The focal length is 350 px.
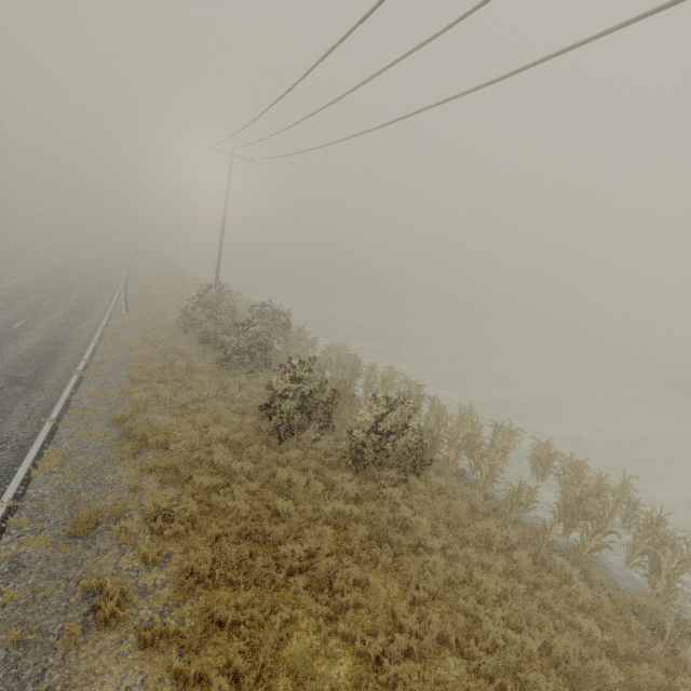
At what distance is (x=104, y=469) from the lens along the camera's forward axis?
9672mm

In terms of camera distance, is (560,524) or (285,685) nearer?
(285,685)

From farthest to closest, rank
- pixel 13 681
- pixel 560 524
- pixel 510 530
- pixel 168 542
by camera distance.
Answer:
pixel 560 524 > pixel 510 530 > pixel 168 542 > pixel 13 681

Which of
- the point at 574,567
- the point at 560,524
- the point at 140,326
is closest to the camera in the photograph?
the point at 574,567

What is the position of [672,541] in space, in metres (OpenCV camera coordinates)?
(9.06, 5.44, 9.59)

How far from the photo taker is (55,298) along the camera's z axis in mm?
25312

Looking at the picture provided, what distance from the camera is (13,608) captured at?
6008 mm

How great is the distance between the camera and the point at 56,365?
14930 millimetres

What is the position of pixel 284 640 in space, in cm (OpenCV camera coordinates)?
(-112, 543, 636)

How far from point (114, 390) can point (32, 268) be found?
32937mm

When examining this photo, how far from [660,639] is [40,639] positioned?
1188 cm

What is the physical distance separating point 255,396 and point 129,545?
8197 mm

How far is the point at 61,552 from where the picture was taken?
713 centimetres

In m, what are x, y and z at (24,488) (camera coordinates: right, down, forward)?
(-7.84, 3.49, 8.44)

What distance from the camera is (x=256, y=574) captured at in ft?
24.0

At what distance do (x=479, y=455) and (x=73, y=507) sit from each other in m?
12.3

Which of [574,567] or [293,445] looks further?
[293,445]

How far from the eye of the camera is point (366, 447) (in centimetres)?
1228

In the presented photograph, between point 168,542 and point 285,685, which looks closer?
point 285,685

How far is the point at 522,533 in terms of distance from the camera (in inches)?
369

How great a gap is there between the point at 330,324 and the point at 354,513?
28510 mm

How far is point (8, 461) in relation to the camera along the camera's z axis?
9062 millimetres
